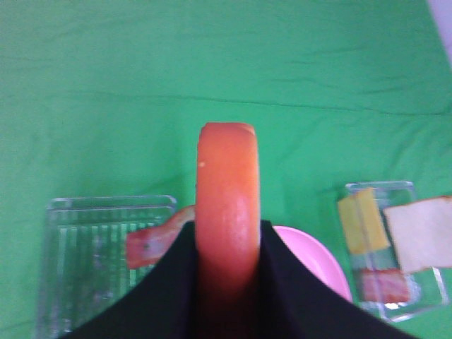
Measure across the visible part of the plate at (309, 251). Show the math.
True size ≈ 12.5 cm
Edge pixels: (284, 226), (350, 291)
Apparent size = √((350 - 284)² + (291 - 226)²) = 93 px
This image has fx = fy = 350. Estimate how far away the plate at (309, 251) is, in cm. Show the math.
Depth = focal length × true size / apparent size = 350 × 12.5 / 93 = 47.0 cm
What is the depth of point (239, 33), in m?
0.623
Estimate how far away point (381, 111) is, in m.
0.702
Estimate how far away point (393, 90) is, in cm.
74.6
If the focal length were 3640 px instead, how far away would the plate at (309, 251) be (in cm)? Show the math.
Depth = focal length × true size / apparent size = 3640 × 12.5 / 93 = 489.2 cm
